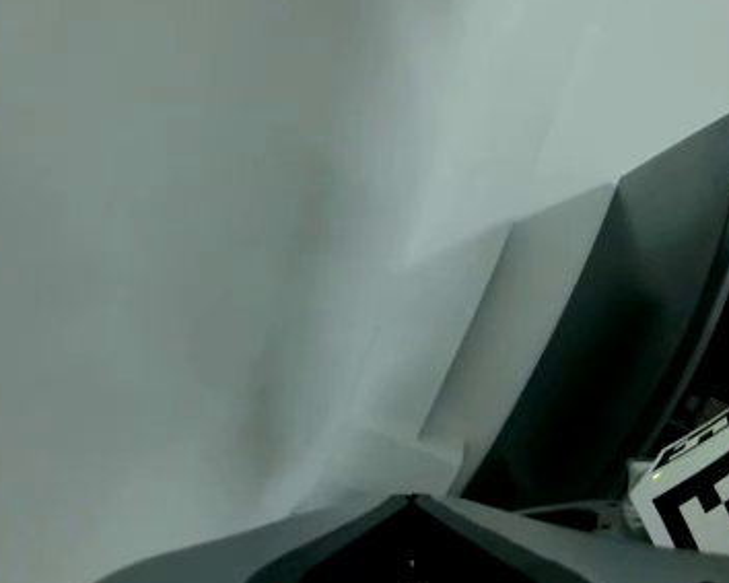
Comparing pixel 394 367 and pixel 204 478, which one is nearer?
pixel 204 478

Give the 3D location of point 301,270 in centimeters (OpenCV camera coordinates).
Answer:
(-5.0, -1.7, 25.1)

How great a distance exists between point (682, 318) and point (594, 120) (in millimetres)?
504

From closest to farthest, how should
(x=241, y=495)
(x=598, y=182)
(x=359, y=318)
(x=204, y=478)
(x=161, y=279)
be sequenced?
(x=161, y=279)
(x=204, y=478)
(x=241, y=495)
(x=359, y=318)
(x=598, y=182)

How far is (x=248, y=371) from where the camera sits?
0.22 m

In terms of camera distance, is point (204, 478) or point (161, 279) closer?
point (161, 279)

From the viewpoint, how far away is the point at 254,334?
21.7 centimetres

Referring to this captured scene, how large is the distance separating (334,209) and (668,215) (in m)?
0.42

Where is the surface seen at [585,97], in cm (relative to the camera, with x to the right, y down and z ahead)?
(43.6, -42.3, 51.3)

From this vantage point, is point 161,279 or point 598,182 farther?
point 598,182

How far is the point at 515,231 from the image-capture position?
57.3cm

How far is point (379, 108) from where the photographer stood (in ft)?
0.85

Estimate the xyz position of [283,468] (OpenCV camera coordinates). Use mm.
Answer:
(-109, 220, 351)

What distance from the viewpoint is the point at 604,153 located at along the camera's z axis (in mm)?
510

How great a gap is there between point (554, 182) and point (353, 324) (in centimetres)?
48.7

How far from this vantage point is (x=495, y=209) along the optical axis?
0.52m

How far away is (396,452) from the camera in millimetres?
553

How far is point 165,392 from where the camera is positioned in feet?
0.49

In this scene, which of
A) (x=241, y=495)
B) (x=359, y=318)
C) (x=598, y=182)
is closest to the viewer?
(x=241, y=495)

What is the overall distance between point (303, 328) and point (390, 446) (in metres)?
0.39

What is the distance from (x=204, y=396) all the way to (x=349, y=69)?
23.5 centimetres

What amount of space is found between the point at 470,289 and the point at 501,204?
6.30 inches

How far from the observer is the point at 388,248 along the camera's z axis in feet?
1.44
